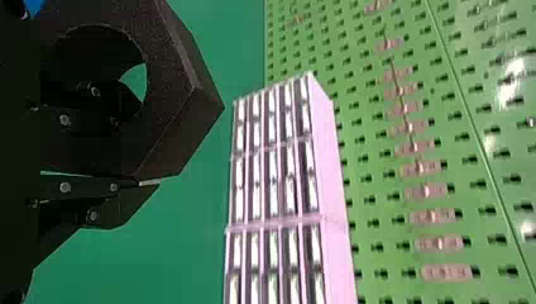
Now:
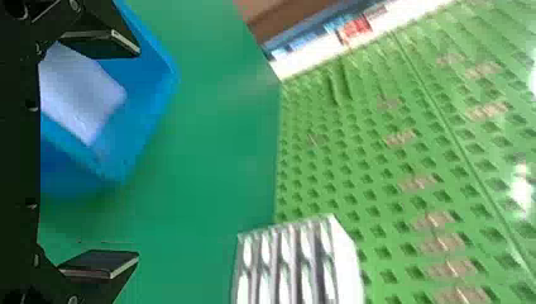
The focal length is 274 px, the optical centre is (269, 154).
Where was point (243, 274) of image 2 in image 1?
[239, 126]
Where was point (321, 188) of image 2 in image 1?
[304, 62]
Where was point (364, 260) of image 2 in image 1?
[339, 113]
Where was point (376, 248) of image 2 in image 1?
[349, 103]
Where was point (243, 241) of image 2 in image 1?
[238, 104]
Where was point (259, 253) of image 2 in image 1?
[251, 110]
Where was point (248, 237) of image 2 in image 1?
[242, 100]
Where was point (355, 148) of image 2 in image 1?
[337, 21]
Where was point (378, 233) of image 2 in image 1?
[352, 91]
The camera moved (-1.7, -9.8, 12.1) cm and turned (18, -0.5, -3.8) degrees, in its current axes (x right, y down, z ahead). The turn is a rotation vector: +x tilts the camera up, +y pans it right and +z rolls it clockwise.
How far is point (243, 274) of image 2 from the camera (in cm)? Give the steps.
In image 1: (239, 126)
Lens distortion: small
Corrected for the turn = (239, 126) rotated by (-18, 0.5, 3.8) degrees = (240, 211)
Disparity in y = 211 − 274 = -63 px
Pixels from centre = 211 − 154 = 57 px
Depth = (focal length × move down − pixels from centre × move ahead) / disparity = (274 × (-9.8) − 57 × 12.1) / (-63) = (-2685.2 − 689.7) / (-63) = -3374.9 / (-63) = 53.6 cm
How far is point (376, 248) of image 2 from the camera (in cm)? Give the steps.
In image 1: (349, 103)
Lens distortion: small
Corrected for the turn = (349, 103) rotated by (-18, 0.5, 3.8) degrees = (351, 195)
Disparity in y = 195 − 248 = -53 px
Pixels from centre = 195 − 154 = 41 px
Depth = (focal length × move down − pixels from centre × move ahead) / disparity = (274 × (-9.8) − 41 × 12.1) / (-53) = (-2685.2 − 496.1) / (-53) = -3181.3 / (-53) = 60.0 cm
